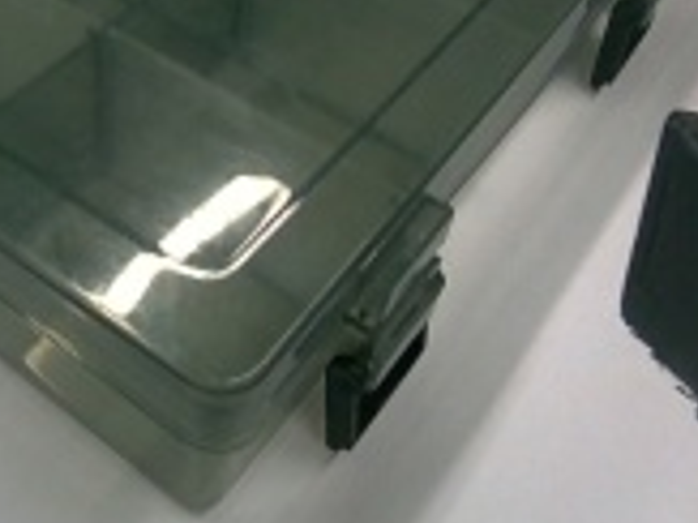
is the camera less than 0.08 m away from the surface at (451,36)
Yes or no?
no
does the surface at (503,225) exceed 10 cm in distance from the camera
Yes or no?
yes
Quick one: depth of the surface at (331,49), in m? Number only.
0.203
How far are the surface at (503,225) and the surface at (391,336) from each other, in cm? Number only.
6.3
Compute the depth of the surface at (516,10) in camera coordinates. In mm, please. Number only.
176
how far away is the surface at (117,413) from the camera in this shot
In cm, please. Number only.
14.9
